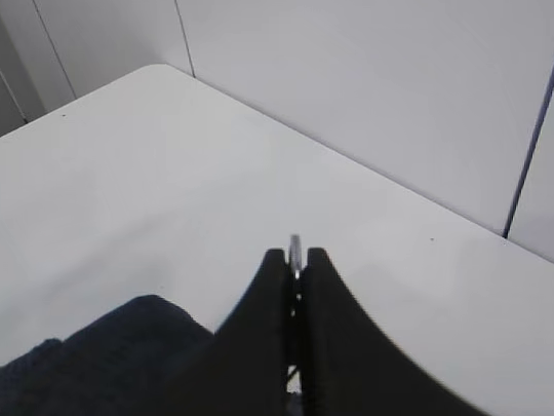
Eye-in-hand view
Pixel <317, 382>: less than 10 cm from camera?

yep

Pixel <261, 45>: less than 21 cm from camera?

nope

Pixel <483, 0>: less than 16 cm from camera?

nope

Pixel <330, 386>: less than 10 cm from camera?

yep

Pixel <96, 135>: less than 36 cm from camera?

nope

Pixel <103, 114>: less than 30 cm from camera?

nope

